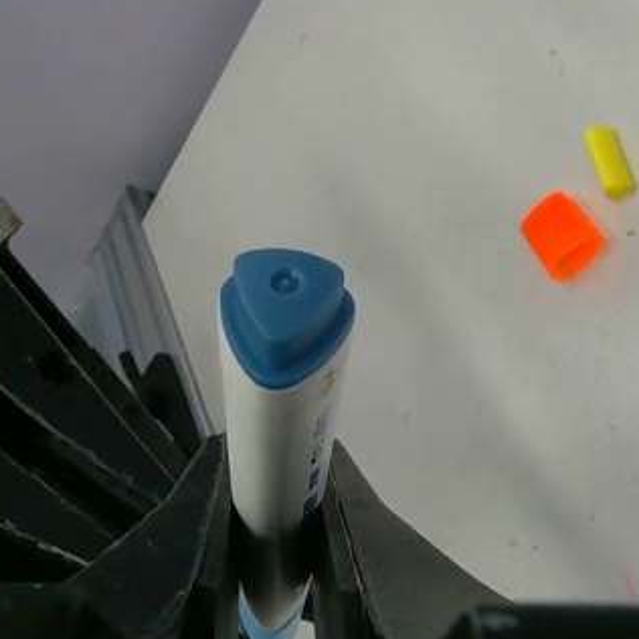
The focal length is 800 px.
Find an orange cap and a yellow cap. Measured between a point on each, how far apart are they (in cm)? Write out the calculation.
Orange cap: pixel (561, 231), depth ~ 33.3 cm
Yellow cap: pixel (601, 138), depth ~ 33.1 cm
Difference in the image plane ~ 4.2 cm
Depth difference = 33.3 - 33.1 = 0.2 cm
Straight-line distance = sqrt(difference in the image plane**2 + depth difference**2) = sqrt(4.2**2 + 0.2**2) = 4.2 cm
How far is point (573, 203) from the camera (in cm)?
33.7
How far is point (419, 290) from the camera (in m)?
0.41
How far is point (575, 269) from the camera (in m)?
0.34
